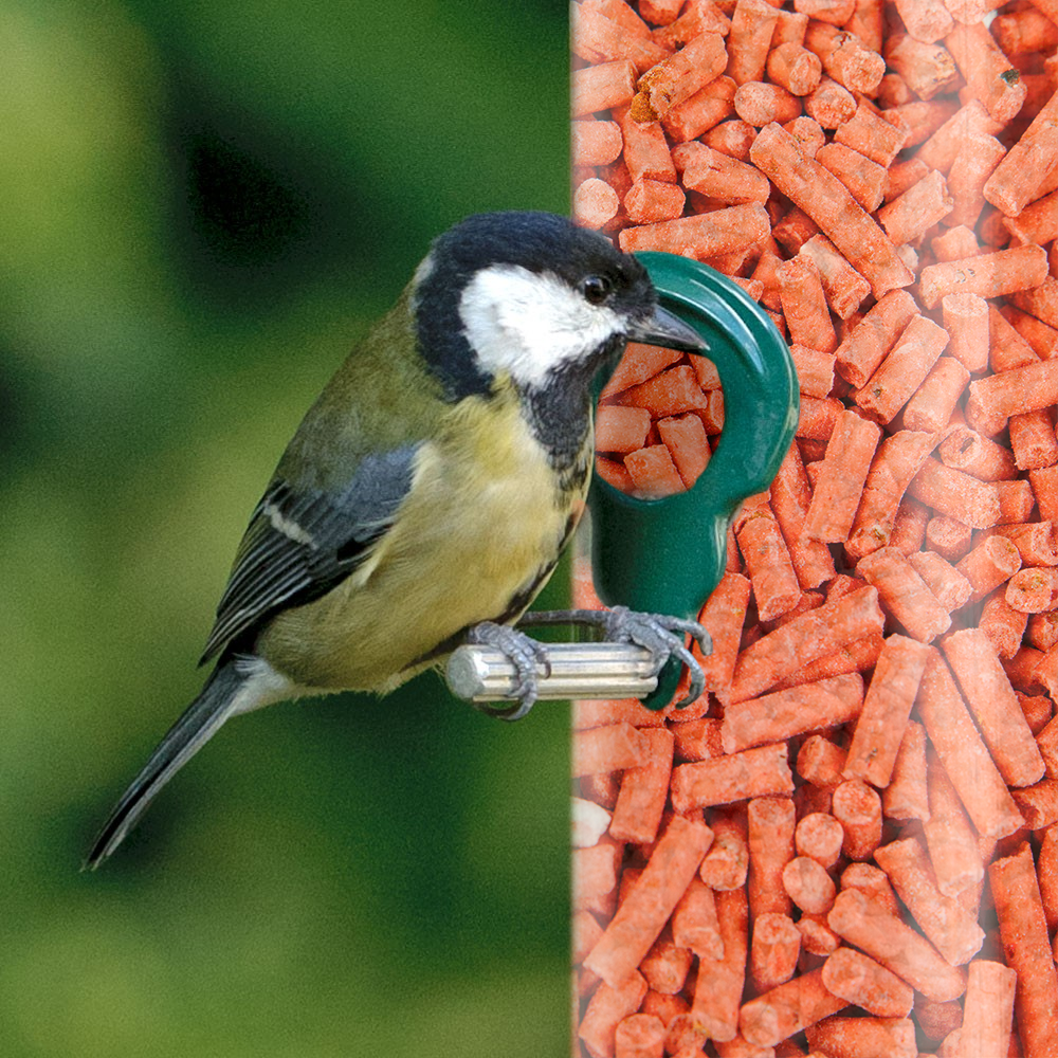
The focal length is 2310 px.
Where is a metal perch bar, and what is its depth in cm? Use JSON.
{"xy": [564, 675], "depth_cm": 33.5}
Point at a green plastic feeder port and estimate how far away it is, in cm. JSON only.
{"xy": [734, 472], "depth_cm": 34.6}
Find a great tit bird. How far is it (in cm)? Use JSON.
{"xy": [430, 487], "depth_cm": 36.4}
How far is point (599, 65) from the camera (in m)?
0.36
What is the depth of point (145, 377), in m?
0.45
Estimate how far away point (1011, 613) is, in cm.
32.8
